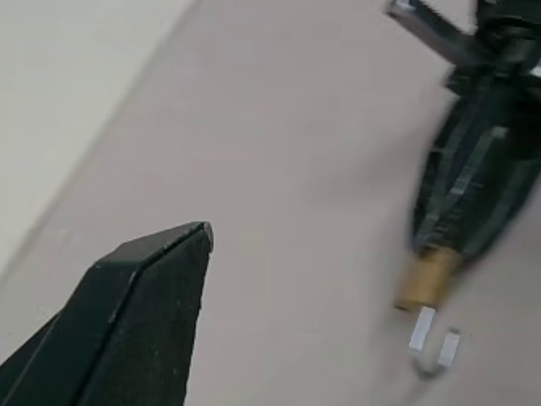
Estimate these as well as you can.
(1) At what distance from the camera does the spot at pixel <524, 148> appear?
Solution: 8.5 in
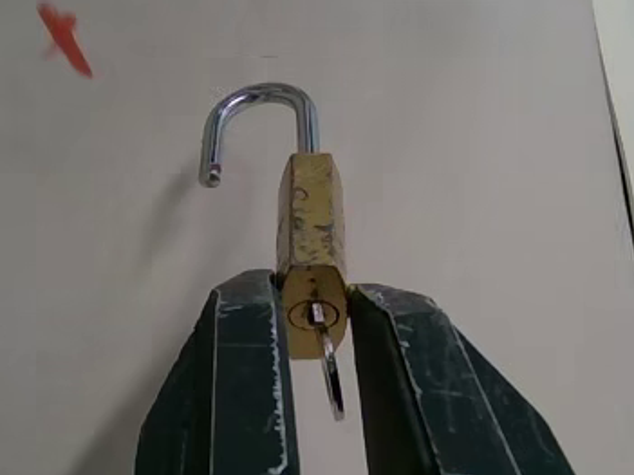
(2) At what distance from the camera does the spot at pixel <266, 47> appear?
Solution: 6.5 in
